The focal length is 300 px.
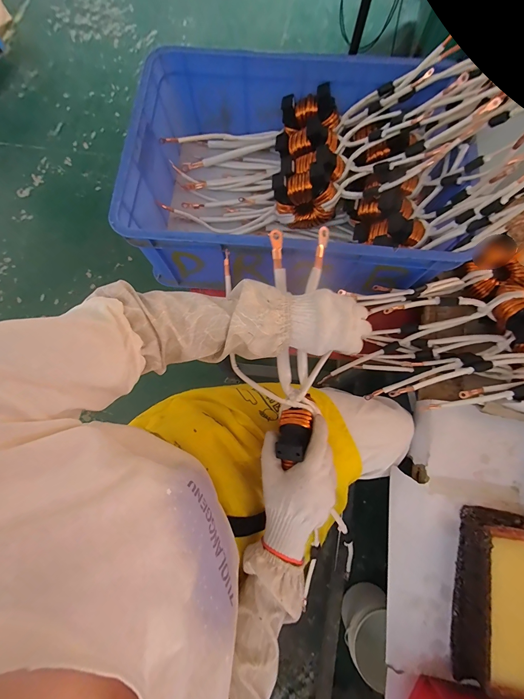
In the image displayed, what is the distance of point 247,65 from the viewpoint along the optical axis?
1.965 ft

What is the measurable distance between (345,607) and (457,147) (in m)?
1.485

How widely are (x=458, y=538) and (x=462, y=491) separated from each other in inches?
2.82

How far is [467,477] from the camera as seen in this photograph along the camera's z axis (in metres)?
0.497

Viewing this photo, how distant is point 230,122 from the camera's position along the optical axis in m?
0.720

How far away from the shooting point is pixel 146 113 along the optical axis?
0.567 m

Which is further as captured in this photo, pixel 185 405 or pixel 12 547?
pixel 185 405

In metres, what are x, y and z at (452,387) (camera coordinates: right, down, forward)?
(0.359, 0.071, 0.556)

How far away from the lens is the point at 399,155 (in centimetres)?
54.8

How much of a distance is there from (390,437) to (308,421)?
0.192 metres

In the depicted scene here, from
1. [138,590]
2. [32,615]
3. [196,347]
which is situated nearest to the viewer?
[32,615]

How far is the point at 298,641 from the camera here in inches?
43.27

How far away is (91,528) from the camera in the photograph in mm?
178

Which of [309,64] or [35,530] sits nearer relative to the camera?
[35,530]

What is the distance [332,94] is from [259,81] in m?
0.156

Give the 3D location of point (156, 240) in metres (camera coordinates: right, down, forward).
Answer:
(-0.179, -0.185, 0.504)

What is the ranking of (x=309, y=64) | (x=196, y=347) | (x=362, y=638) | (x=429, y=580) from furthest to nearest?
(x=362, y=638)
(x=309, y=64)
(x=429, y=580)
(x=196, y=347)

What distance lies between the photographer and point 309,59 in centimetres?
57.2

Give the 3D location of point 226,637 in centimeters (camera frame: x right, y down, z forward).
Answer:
(-2.9, 23.4, 24.1)

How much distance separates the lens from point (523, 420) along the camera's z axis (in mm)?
490

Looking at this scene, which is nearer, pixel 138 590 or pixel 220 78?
pixel 138 590

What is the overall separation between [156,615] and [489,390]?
1.707ft

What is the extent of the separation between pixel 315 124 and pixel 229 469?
64.7cm
